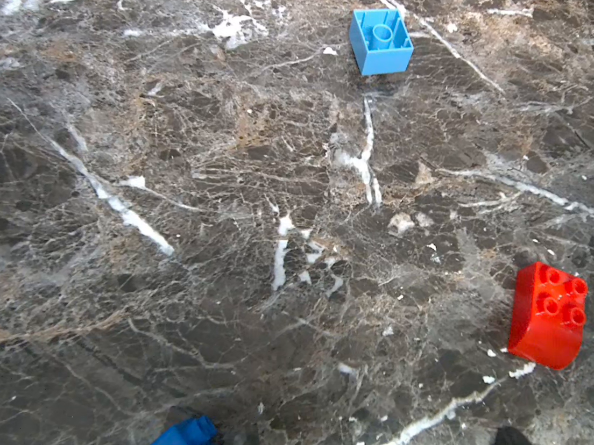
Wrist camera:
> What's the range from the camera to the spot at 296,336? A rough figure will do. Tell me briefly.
Somewhere near 184 mm.
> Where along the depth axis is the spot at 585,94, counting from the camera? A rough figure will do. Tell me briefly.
The spot at 585,94 sits about 248 mm away.
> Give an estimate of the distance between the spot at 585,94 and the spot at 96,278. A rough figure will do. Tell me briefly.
It's about 344 mm.
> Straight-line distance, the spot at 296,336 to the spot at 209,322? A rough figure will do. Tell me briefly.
approx 42 mm
